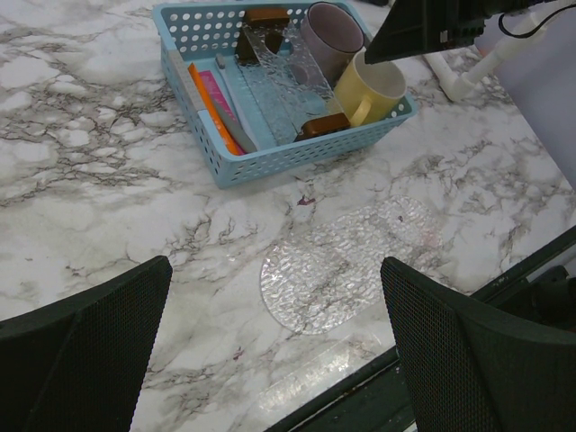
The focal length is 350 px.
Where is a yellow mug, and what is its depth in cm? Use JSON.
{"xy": [369, 90], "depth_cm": 42.5}
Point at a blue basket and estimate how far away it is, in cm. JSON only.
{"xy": [196, 31], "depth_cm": 43.8}
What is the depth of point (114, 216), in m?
0.367
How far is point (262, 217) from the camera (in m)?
0.428
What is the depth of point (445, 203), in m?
0.553
